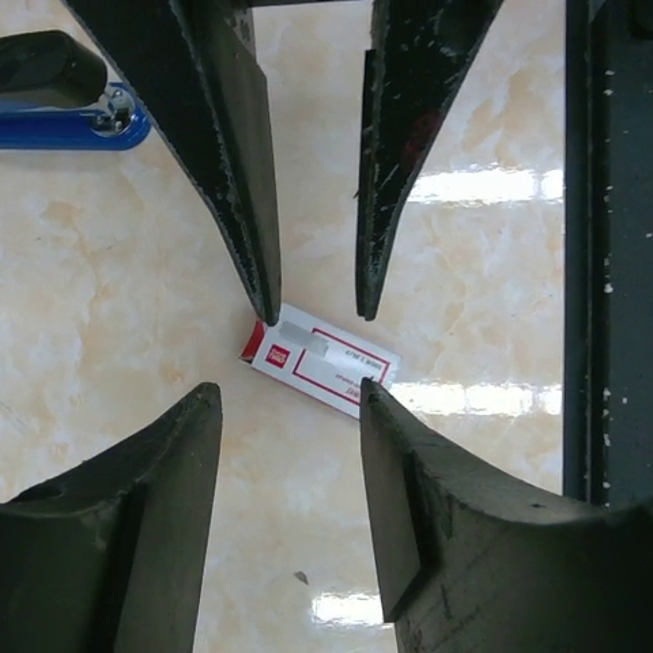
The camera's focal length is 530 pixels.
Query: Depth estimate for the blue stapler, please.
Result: 0.243 metres
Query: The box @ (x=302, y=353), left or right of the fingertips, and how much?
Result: right 0.008 metres
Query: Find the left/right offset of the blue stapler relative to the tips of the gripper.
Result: left 0.122 metres
